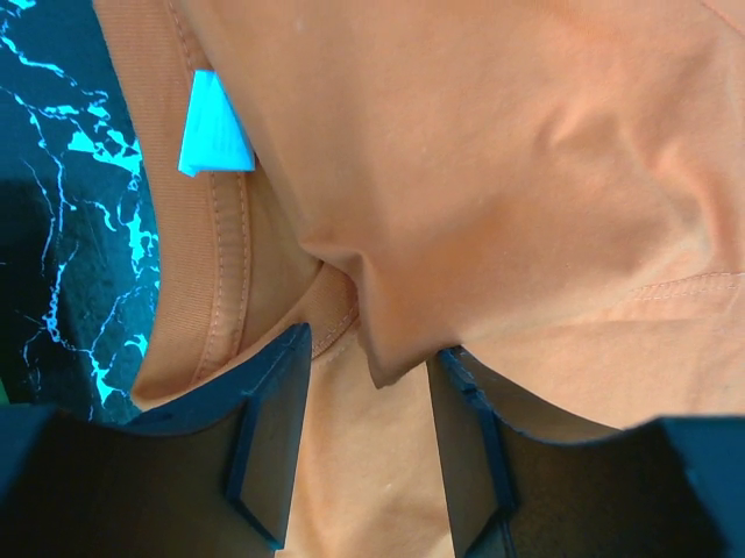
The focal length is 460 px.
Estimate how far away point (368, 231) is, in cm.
13.9
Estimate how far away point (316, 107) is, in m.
0.13
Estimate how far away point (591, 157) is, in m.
0.14
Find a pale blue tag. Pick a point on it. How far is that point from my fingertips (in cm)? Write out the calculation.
Where the fingertips would meet: pixel (368, 342), depth ≈ 14.9 cm
Pale blue tag: pixel (215, 144), depth ≈ 11.9 cm
Forward = object depth − fingertip depth = 11.9 − 14.9 = -3.0 cm
Right of the fingertips ≈ -4.0 cm
Down from the fingertips ≈ -5.6 cm
Distance = √(forward² + right² + down²) = √((-3.0)² + (-4.0)² + (-5.6)²) = 7.5 cm
